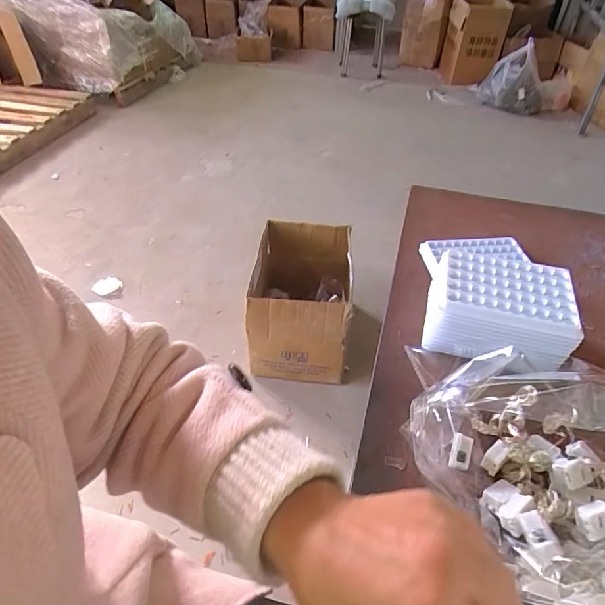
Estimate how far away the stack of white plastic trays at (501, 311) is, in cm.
45.2
